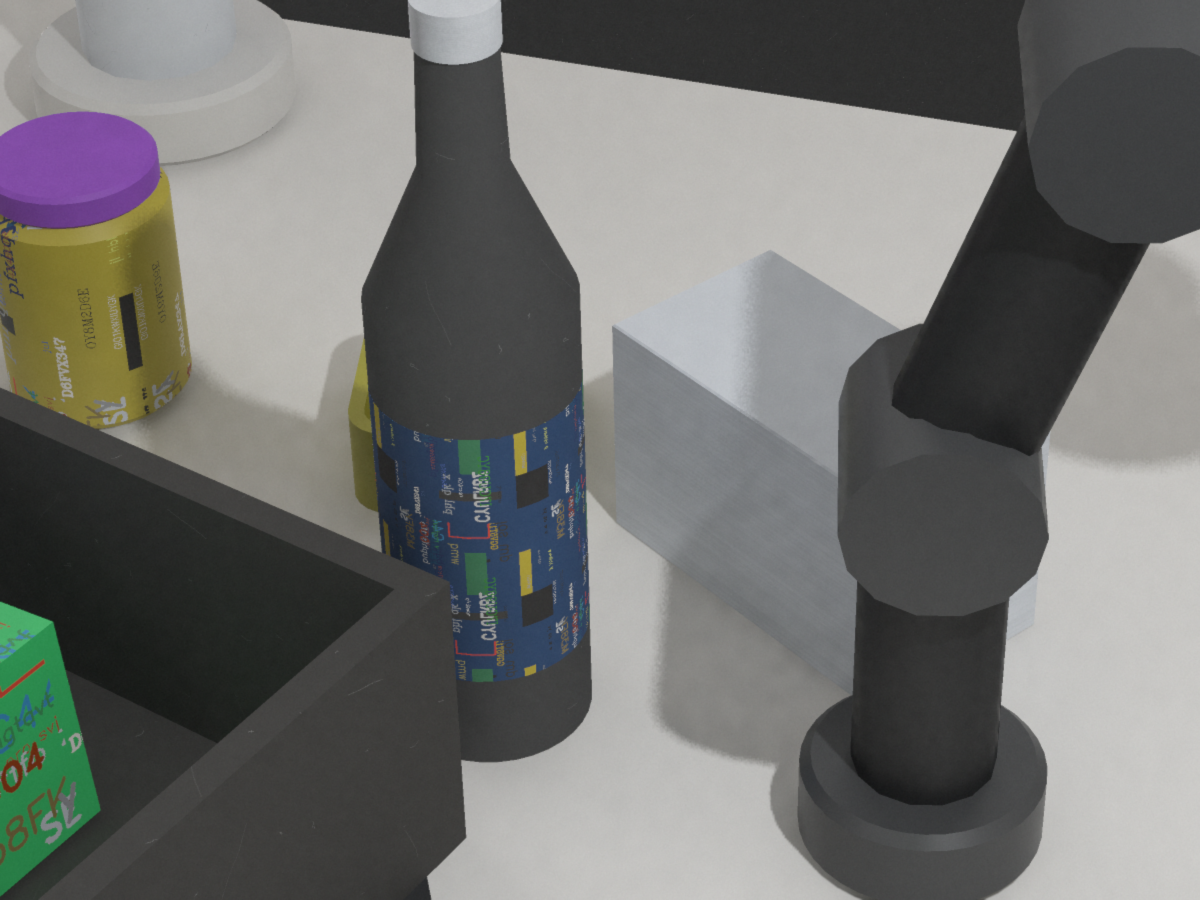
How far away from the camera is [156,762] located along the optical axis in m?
1.117

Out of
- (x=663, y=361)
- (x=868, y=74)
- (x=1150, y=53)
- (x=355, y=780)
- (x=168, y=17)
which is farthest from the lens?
(x=868, y=74)

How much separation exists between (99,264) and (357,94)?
0.311 m

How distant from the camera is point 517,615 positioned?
1078 millimetres

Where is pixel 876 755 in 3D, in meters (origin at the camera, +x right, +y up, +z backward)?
(0.096, -0.106, -1.041)

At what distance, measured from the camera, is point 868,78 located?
306.4 cm

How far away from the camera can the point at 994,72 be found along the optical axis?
306.9 cm

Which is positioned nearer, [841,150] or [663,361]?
[663,361]

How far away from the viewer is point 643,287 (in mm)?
1371

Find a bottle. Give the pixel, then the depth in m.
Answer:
[483,399], 1.018 m

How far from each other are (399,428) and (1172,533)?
1.166 feet

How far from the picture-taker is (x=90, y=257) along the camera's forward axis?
4.049 ft

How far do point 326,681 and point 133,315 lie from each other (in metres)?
0.332

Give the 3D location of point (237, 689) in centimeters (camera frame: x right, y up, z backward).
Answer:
(-13.3, -8.8, -109.8)

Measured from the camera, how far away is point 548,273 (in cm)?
101.5

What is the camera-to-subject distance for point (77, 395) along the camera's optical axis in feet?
4.181

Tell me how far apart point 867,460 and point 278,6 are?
2348 mm

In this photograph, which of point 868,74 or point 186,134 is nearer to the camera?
point 186,134
